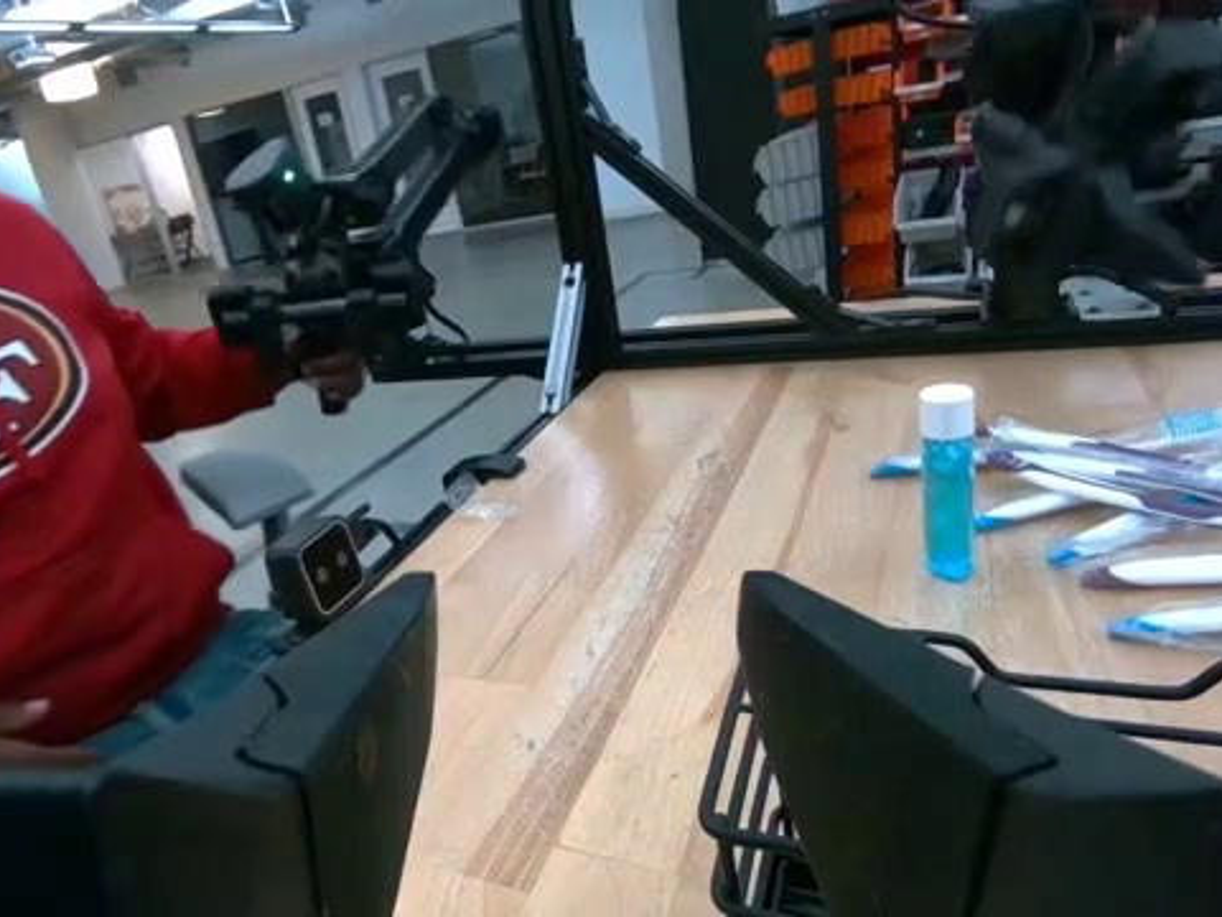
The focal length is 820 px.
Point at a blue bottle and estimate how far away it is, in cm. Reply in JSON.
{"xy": [943, 398], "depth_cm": 36.6}
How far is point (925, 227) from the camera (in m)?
2.149
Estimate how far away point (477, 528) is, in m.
0.543
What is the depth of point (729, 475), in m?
0.543
